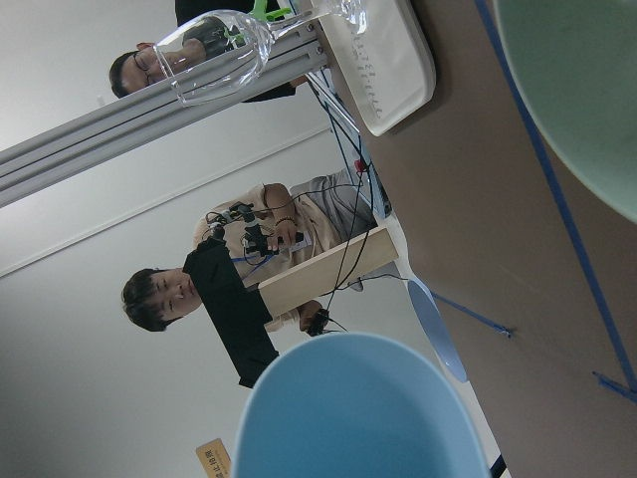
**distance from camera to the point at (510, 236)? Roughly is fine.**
14 inches.

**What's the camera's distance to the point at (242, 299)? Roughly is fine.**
49 inches.

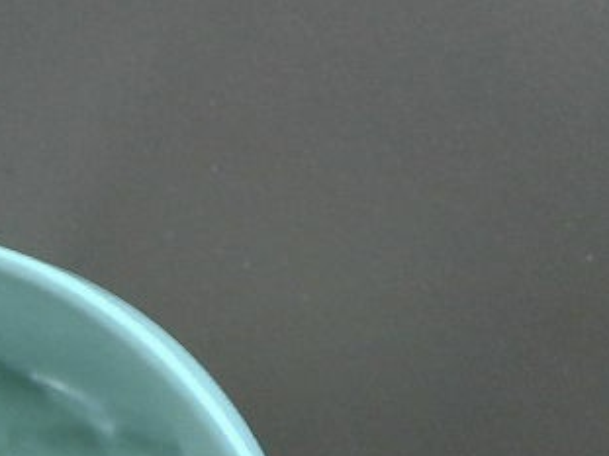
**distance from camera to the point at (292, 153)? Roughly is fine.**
8 inches.

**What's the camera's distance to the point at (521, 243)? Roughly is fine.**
8 inches.

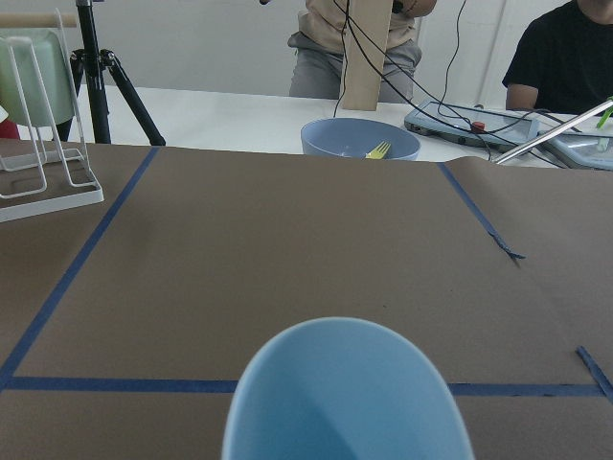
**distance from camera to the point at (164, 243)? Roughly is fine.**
16 inches.

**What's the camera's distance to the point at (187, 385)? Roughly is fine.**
11 inches.

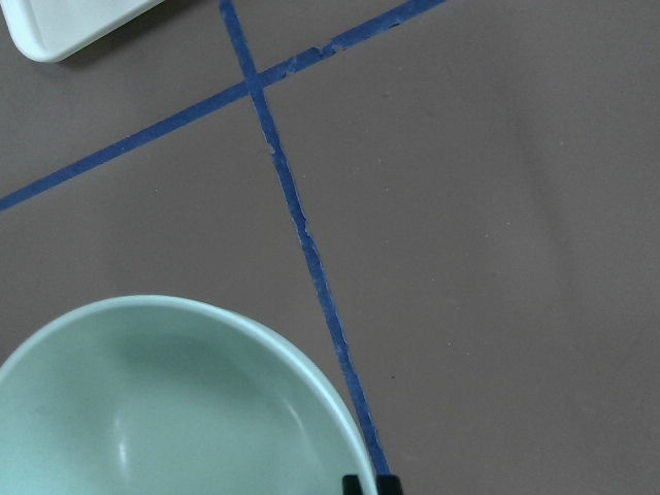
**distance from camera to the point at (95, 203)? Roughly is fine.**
14 inches.

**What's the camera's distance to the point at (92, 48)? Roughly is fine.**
14 inches.

